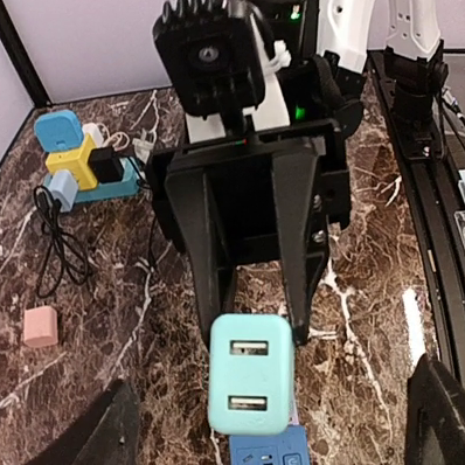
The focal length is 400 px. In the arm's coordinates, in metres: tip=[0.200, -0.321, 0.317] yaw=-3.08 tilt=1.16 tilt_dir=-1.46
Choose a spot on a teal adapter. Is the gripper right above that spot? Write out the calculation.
Teal adapter: pixel (252, 351)
Going straight down, the gripper lands at: (260, 413)
Gap right in the image ≈ -0.002 m
Gap up in the image ≈ 0.019 m
Image right, in the arm's axes = (cos(yaw), sin(yaw)) = (cos(-3.08), sin(-3.08)) = (-0.998, -0.062)
Image up, in the arm's axes = (-sin(yaw), cos(yaw)) = (0.062, -0.998)
Move = gap right · image right + gap up · image up = -0.002 · (-0.998, -0.062) + 0.019 · (0.062, -0.998) = (0.003, -0.019) m
Goal = tip + move = (0.200, -0.321) + (0.003, -0.019) = (0.203, -0.340) m
Length of the move = √(0.003² + (-0.019)²) = 0.019 m
Lined up (within 0.02 m)? 0.019 < 0.02, so yes
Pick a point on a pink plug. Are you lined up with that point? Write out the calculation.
Pink plug: pixel (39, 321)
Going straight down, the gripper lands at: (260, 413)
Gap right in the image ≈ -0.292 m
Gap up in the image ≈ 0.144 m
Image right, in the arm's axes = (cos(yaw), sin(yaw)) = (cos(-3.08), sin(-3.08)) = (-0.998, -0.062)
Image up, in the arm's axes = (-sin(yaw), cos(yaw)) = (0.062, -0.998)
Move = gap right · image right + gap up · image up = -0.292 · (-0.998, -0.062) + 0.144 · (0.062, -0.998) = (0.300, -0.126) m
Goal = tip + move = (0.200, -0.321) + (0.300, -0.126) = (0.500, -0.447) m
Length of the move = √(0.300² + (-0.126)²) = 0.325 m
Lined up (within 0.02 m)? 0.325 ≥ 0.02, so no
